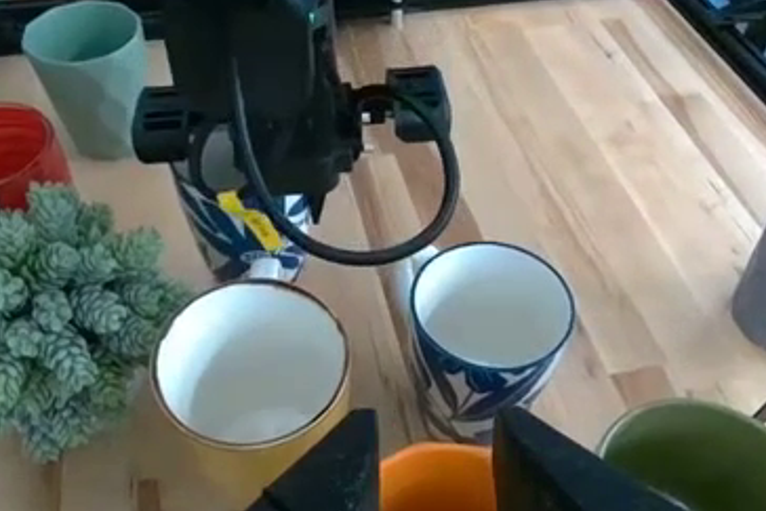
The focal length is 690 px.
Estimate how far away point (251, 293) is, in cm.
34.7
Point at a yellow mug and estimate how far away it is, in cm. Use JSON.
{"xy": [251, 348], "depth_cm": 35.7}
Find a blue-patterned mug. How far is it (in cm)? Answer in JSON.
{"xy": [485, 295], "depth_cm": 38.3}
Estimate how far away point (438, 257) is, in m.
0.372
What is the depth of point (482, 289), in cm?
38.2
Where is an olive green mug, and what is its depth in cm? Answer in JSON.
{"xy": [710, 457], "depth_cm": 30.9}
